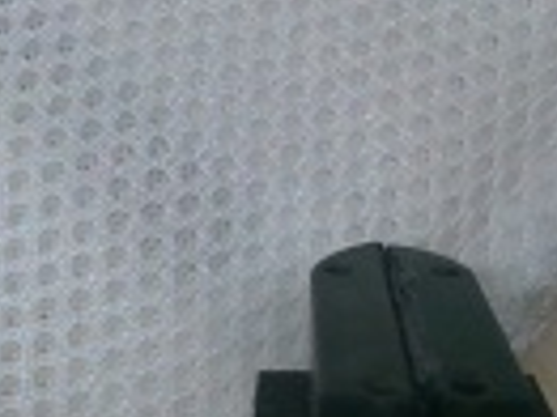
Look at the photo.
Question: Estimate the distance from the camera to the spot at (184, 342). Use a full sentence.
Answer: The distance between the lens and the spot at (184, 342) is 10.1 centimetres.

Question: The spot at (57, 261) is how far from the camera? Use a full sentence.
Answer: In this image, the depth of the spot at (57, 261) is roughly 10.5 centimetres.

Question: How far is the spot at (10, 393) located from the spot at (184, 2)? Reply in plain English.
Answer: Straight-line distance, the spot at (10, 393) to the spot at (184, 2): 4.9 centimetres.

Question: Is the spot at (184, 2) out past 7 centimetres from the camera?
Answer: yes

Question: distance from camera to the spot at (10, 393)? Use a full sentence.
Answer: The distance from the camera to the spot at (10, 393) is 10.3 centimetres.

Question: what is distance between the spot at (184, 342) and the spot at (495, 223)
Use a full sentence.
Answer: Measured in 3D, the distance from the spot at (184, 342) to the spot at (495, 223) is 3.6 centimetres.

